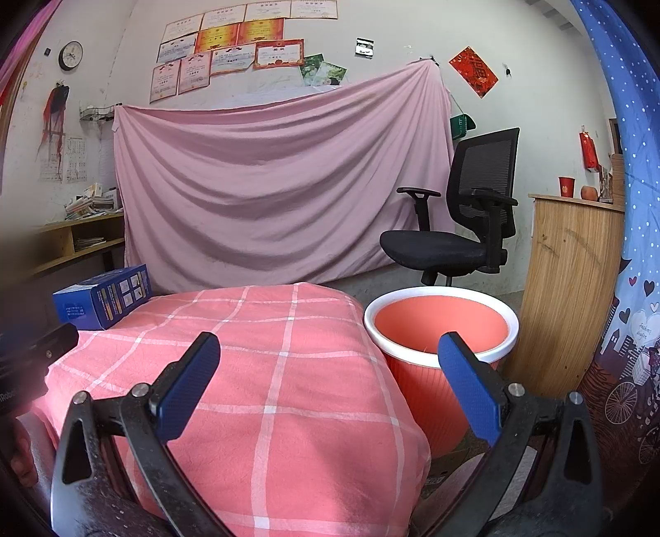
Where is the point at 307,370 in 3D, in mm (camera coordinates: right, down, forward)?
(-18, 107, 239)

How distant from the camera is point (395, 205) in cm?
120.9

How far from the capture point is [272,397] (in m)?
0.19

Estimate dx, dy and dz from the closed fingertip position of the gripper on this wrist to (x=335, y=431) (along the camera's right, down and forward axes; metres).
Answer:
(0.007, 0.085, 0.026)

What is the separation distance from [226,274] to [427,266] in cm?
93.8

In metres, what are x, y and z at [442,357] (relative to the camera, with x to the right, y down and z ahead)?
(0.054, 0.043, 0.102)

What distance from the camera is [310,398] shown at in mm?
194

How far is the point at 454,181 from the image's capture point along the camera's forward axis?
1069 mm

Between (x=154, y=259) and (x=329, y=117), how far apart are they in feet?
3.75

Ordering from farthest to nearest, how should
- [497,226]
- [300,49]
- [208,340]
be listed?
1. [300,49]
2. [497,226]
3. [208,340]

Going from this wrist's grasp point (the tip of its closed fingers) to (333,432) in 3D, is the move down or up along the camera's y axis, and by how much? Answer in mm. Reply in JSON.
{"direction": "down", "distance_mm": 85}

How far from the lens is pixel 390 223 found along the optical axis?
48.47 inches

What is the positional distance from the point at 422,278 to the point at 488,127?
1165 millimetres

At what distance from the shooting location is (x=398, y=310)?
0.49 meters

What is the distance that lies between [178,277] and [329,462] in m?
1.28

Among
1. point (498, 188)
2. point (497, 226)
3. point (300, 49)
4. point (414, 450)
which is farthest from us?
point (300, 49)

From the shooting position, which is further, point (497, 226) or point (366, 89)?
point (366, 89)

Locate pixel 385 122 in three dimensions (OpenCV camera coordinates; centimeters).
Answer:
(30.6, -72.2, 112.4)

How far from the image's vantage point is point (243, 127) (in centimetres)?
106.1

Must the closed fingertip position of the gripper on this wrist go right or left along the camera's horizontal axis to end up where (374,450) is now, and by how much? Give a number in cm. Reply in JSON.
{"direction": "right", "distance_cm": 3.4}

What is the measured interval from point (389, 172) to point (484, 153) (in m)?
0.48

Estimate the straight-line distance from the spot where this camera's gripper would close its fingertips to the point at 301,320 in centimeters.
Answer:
23.8

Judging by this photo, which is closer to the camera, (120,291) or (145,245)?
(120,291)

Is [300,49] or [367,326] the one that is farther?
[300,49]

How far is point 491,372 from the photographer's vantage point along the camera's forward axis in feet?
0.23

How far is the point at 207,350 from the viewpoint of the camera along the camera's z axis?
0.308ft

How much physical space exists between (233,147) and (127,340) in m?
1.07
